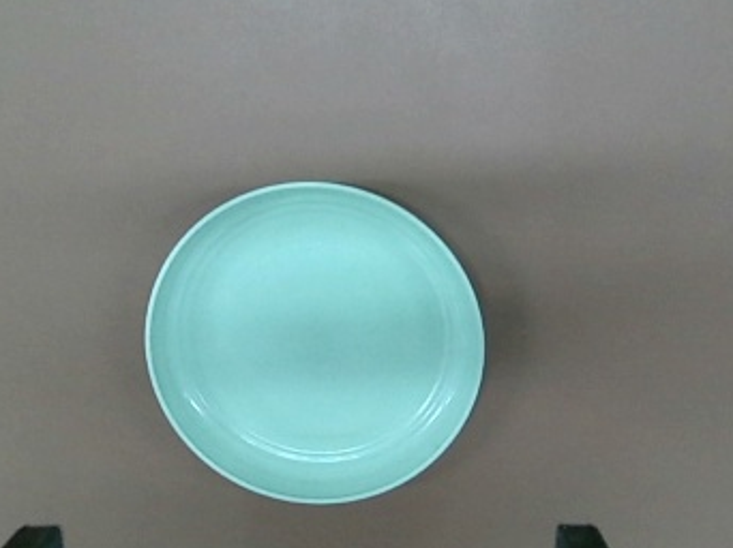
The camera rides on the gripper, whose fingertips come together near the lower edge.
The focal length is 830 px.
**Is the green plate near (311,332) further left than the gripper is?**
Yep.

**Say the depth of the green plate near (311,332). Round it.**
Approximately 20 in.

